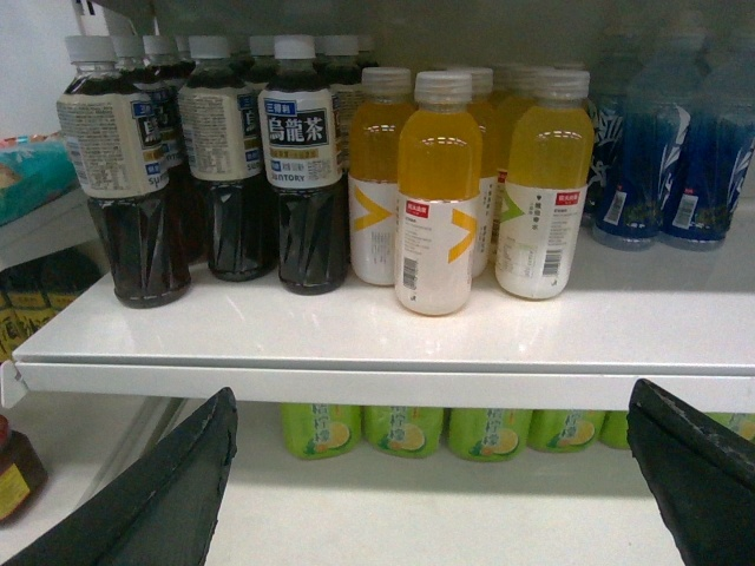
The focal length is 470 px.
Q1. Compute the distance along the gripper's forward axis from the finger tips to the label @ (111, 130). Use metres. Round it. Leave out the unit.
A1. 0.28

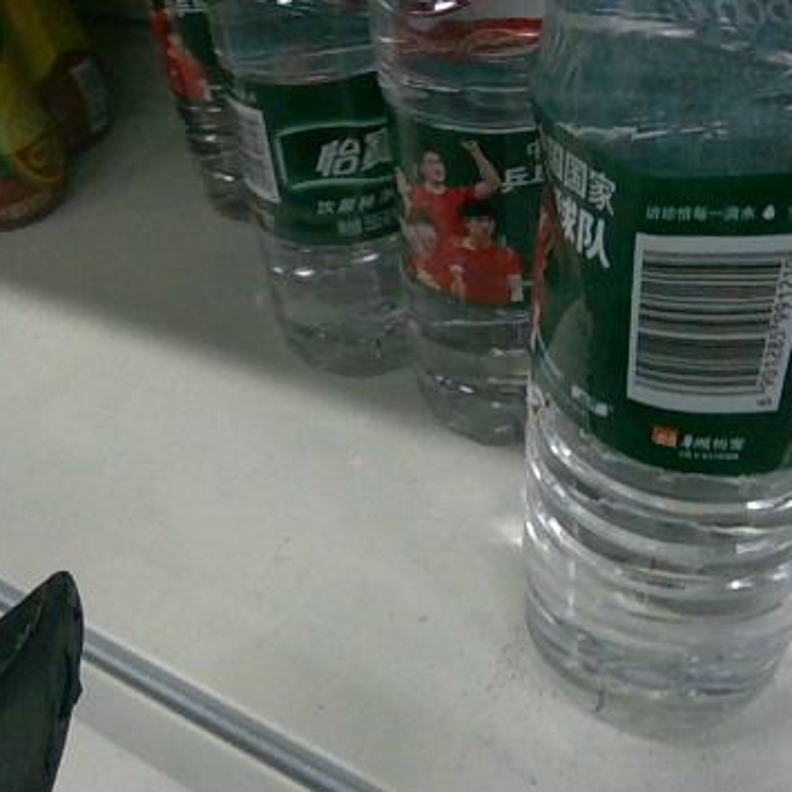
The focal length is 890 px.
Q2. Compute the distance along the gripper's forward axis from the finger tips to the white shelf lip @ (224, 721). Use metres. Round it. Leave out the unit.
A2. 0.09

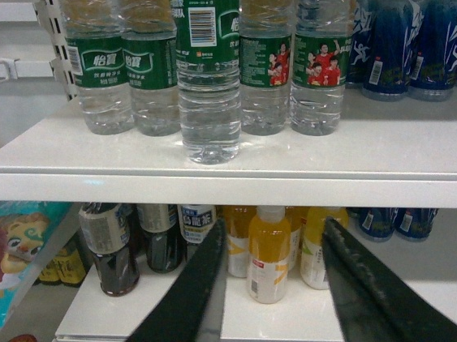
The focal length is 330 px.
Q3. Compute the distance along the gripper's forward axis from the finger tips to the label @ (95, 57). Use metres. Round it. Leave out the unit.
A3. 0.29

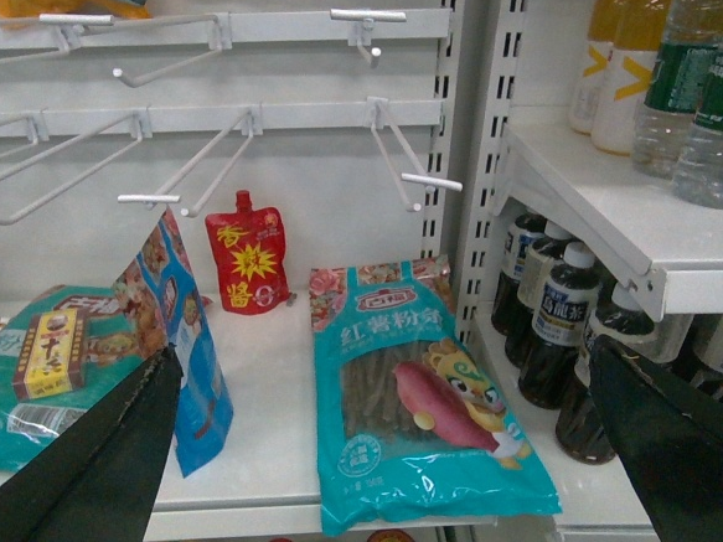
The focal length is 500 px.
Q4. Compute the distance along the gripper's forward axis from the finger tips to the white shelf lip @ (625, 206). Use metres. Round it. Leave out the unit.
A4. 0.30

